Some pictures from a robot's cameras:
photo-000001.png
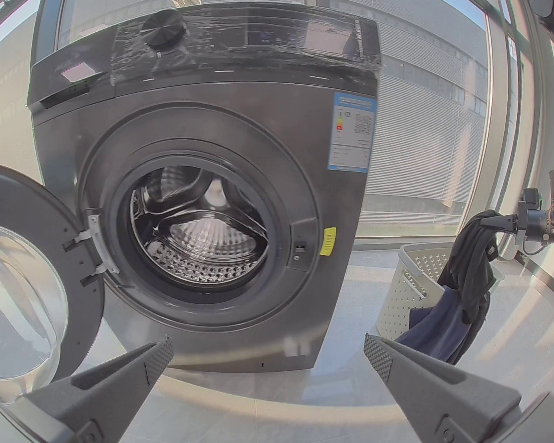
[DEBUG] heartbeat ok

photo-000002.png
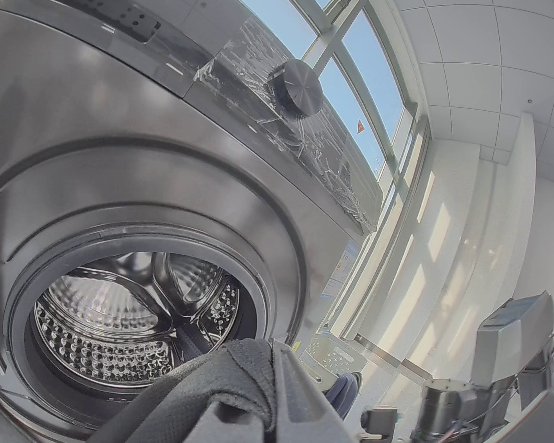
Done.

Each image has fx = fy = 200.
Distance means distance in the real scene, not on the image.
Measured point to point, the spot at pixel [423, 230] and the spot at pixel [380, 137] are 119.6 cm apart.
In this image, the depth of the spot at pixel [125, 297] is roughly 38.8 cm.
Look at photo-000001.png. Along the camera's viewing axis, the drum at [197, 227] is 62.8 cm out.
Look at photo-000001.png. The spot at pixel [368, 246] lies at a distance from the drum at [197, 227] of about 106.4 cm.
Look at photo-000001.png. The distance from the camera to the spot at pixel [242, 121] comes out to 25.7 cm.
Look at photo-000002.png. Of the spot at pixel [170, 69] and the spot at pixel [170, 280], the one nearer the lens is the spot at pixel [170, 69].
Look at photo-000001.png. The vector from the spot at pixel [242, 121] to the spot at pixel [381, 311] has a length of 76.6 cm.
